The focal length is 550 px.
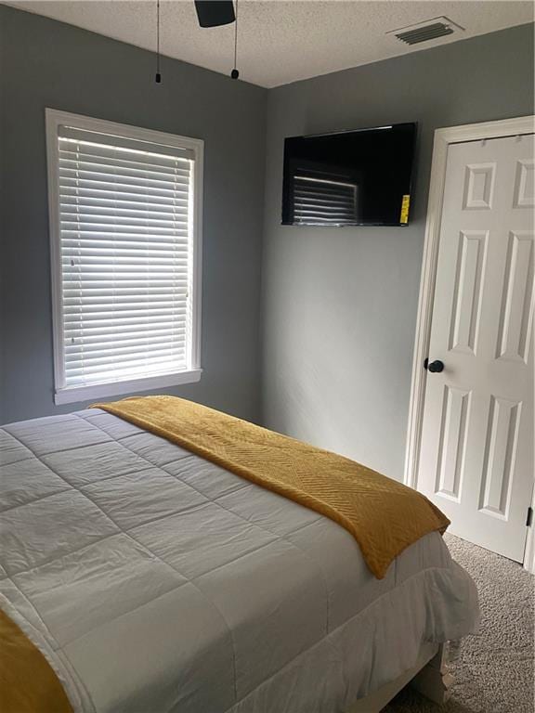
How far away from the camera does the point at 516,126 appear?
2.64 meters

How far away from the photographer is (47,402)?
9.89ft

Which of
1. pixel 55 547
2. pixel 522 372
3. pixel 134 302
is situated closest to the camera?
pixel 55 547

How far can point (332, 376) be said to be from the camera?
11.9ft

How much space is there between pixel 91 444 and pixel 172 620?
1.10 metres

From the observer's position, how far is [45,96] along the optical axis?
9.13 feet

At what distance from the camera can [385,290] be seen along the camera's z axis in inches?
129

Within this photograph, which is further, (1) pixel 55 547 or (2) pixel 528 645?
(2) pixel 528 645

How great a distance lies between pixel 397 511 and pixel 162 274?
2.24 metres

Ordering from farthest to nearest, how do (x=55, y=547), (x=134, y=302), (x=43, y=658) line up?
(x=134, y=302)
(x=55, y=547)
(x=43, y=658)

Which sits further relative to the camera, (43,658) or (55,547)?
(55,547)

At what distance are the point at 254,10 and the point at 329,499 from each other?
2.21m

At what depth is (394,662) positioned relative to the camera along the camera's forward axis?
1.57 meters

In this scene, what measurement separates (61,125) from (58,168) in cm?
22

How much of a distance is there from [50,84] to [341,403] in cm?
244

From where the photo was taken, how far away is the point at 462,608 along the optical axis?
1813 mm

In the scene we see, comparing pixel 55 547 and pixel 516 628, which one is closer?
pixel 55 547

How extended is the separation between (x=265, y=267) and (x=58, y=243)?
151 cm

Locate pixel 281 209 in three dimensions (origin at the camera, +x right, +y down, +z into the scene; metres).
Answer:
(0.10, -1.00, 3.76)

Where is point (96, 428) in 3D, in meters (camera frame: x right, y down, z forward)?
(-0.72, 0.30, 2.33)

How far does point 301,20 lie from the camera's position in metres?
2.64

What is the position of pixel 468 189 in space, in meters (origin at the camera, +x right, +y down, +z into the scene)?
(1.04, -0.87, 2.86)

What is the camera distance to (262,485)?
5.97 feet
